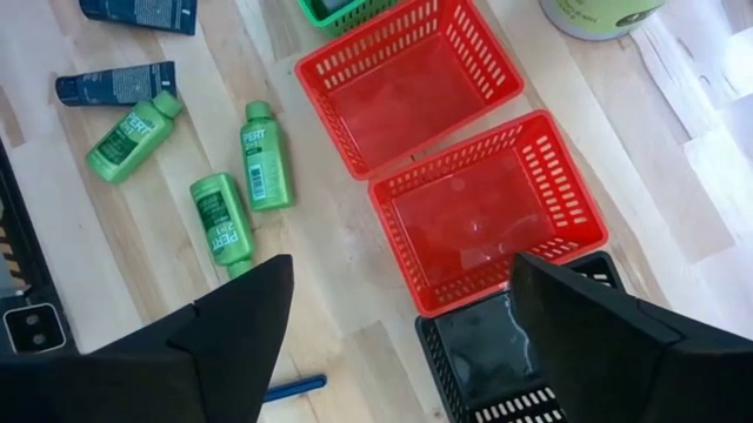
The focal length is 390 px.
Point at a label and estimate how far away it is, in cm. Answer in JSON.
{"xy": [220, 229], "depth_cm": 33.4}
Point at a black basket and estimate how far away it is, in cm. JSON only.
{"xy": [490, 382], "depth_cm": 32.9}
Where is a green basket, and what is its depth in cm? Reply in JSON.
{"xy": [351, 21], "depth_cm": 32.7}
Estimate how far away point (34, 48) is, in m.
0.39
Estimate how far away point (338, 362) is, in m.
0.34
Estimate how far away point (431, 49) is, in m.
0.36
